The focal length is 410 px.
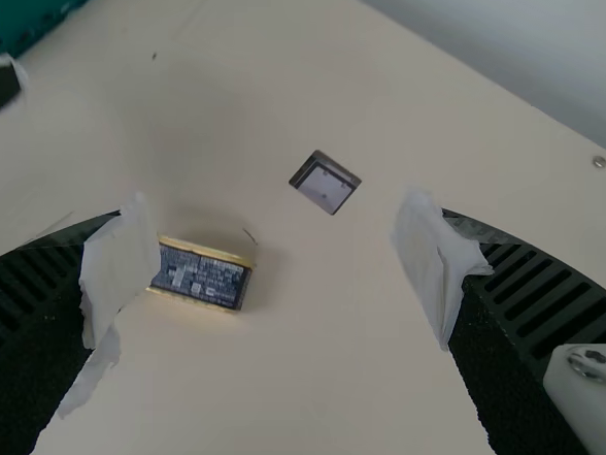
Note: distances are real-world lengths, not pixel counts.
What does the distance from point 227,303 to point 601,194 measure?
0.405 m

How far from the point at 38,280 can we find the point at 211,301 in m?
0.271

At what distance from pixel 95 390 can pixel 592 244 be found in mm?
508

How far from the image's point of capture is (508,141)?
0.447 metres

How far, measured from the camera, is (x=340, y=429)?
364 millimetres

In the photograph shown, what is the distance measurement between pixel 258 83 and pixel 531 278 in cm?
43.6

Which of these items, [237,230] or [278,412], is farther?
[237,230]

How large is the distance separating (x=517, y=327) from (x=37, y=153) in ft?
1.661

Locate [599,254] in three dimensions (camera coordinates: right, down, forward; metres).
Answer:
(0.302, 0.027, 0.410)

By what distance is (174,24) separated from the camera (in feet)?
1.621

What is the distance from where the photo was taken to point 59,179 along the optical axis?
43.2cm

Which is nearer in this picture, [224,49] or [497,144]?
[497,144]

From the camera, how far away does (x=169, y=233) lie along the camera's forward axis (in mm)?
415

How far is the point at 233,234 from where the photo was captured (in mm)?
415

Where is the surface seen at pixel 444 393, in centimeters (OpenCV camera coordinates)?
(13.0, 15.2, 37.2)

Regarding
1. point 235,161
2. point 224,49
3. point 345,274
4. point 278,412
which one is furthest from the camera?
point 224,49

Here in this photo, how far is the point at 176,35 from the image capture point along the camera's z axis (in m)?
0.489

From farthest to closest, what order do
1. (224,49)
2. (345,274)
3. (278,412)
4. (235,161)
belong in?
1. (224,49)
2. (235,161)
3. (345,274)
4. (278,412)

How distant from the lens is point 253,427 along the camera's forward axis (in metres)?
0.363

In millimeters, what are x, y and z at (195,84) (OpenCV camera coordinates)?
(-126, -167, 468)

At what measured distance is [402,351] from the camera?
383mm

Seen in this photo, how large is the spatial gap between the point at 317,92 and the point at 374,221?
6.55 inches
